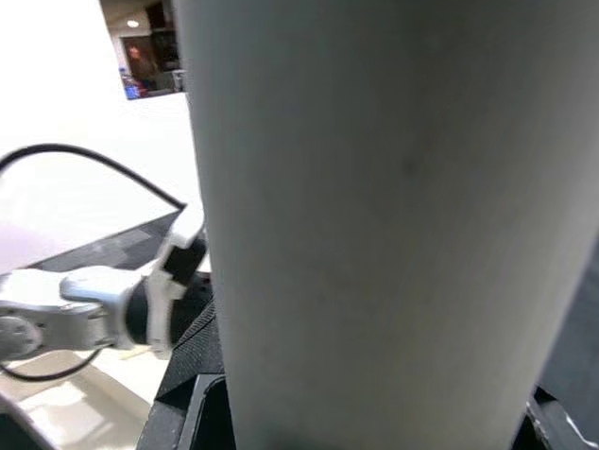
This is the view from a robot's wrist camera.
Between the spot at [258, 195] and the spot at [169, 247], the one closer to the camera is the spot at [258, 195].
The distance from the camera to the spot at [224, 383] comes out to 7cm.
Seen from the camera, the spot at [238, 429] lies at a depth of 6cm.
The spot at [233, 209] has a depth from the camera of 5cm.
